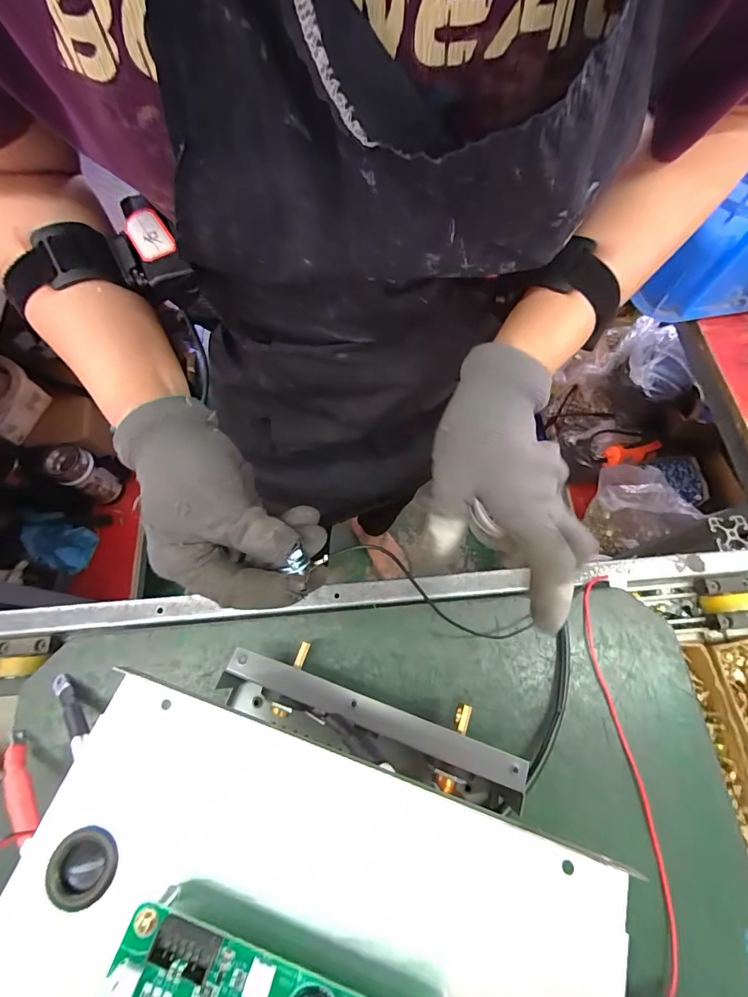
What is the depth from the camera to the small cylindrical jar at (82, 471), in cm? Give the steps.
Opposite edges: (44, 453), (122, 491)
Actual size across the line of sight ≈ 18.9 cm
Size in pixels = sqrt((122 - 44)^2 + (491 - 453)^2) = 87 px
Focal length ≈ 420 px
Depth = focal length * actual size / size in pixels = 420 * 18.9 / 87 = 91.2 cm
